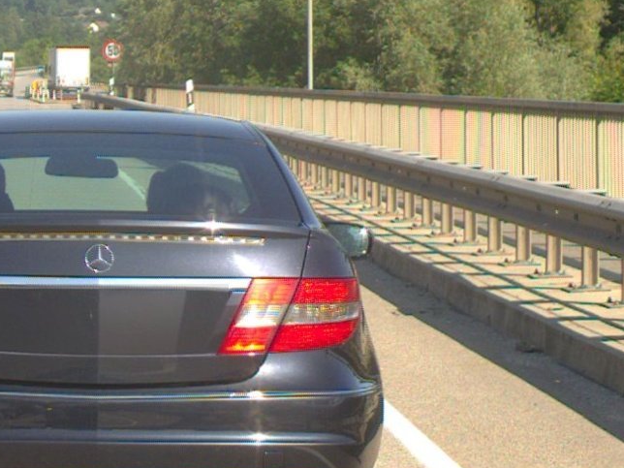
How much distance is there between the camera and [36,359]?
8737mm

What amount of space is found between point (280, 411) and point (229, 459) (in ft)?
0.64

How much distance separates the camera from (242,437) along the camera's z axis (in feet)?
28.4

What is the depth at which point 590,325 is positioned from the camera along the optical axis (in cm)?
1779

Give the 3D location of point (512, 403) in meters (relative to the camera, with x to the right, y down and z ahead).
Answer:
(0.91, 0.77, 15.37)

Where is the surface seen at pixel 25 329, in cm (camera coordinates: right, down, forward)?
(-72, 24, 835)

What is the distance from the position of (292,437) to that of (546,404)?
6832 mm

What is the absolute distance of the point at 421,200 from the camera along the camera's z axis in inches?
1213

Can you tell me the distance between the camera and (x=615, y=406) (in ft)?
50.3

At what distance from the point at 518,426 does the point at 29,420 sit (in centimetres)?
598

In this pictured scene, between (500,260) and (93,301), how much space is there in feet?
49.2

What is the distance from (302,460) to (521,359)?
9.11 m

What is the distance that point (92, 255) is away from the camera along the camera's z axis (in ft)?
28.3

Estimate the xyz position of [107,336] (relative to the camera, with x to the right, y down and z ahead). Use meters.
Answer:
(-0.54, 0.27, 8.77)

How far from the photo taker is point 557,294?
66.2ft

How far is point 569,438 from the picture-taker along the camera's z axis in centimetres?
1396

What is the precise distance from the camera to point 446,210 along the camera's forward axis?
1166 inches

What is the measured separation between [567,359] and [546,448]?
4.12m
